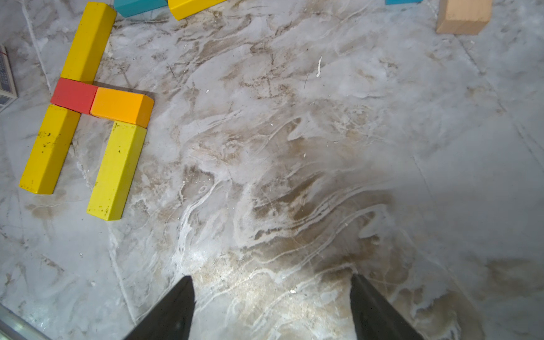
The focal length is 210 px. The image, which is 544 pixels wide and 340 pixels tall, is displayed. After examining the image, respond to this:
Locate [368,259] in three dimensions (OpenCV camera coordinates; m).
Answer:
(0.074, 0.063, 0.161)

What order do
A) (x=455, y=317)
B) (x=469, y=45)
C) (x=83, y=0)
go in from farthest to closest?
(x=83, y=0)
(x=469, y=45)
(x=455, y=317)

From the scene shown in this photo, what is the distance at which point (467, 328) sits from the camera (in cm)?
14.2

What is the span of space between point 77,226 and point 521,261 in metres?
0.381

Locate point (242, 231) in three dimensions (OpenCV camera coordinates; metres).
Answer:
(-0.025, 0.050, 0.184)

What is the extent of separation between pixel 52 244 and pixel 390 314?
0.317 m

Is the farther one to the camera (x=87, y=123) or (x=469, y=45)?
(x=87, y=123)

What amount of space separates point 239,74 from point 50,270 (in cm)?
27.3

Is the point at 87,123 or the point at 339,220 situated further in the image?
the point at 87,123

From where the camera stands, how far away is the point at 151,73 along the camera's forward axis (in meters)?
0.229

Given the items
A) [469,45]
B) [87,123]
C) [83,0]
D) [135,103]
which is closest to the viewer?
[469,45]

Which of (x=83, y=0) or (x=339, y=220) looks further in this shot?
(x=83, y=0)

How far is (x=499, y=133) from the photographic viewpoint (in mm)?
153

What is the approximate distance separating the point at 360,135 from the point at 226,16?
0.586 ft

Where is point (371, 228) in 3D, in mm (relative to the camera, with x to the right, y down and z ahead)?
(77, 42, 163)

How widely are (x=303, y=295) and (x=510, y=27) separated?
25.2 centimetres

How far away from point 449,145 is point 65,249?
14.58 inches

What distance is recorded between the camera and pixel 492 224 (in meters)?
0.147

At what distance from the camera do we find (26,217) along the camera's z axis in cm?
24.0

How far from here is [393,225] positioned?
0.160m

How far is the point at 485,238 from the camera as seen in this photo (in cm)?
14.7

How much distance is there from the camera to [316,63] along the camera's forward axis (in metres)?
0.190

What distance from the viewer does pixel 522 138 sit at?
149 mm
